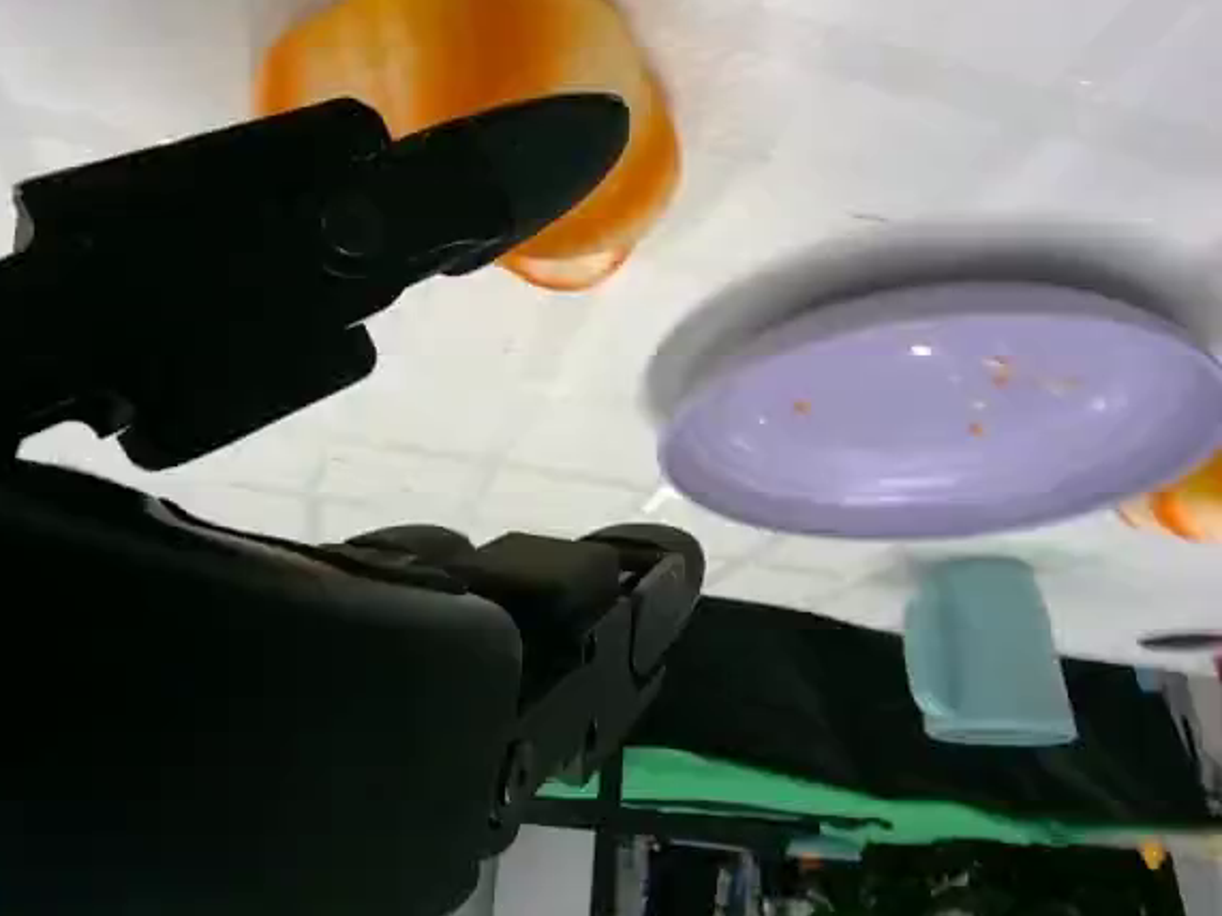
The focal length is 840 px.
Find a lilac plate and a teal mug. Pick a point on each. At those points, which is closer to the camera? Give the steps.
Lilac plate: pixel (921, 414), depth ≈ 33.1 cm
Teal mug: pixel (985, 649), depth ≈ 47.2 cm
Compare the depths: 33.1 < 47.2
Answer: lilac plate
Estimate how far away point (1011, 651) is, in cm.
46.9
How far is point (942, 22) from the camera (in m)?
0.178
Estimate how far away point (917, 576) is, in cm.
53.3
